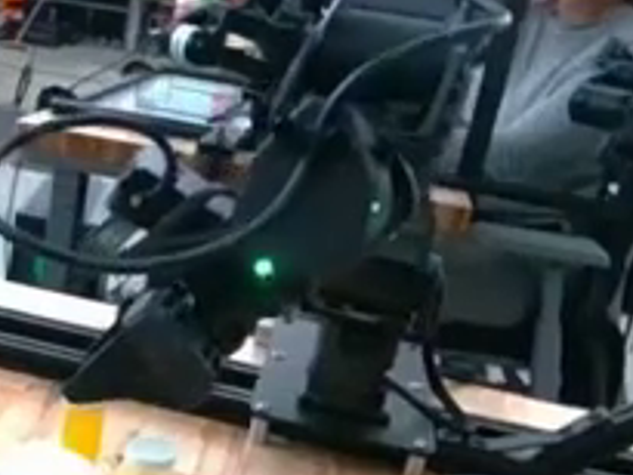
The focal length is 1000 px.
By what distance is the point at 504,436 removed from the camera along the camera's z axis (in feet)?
2.40

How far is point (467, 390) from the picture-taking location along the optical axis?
798 millimetres

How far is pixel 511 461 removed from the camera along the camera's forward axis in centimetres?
70.5

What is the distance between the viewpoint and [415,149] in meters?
0.48

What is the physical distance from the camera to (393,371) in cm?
76.4

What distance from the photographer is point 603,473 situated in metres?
0.73

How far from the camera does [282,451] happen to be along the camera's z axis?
2.252 feet

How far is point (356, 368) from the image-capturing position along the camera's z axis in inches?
27.91

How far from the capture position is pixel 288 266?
45.6cm
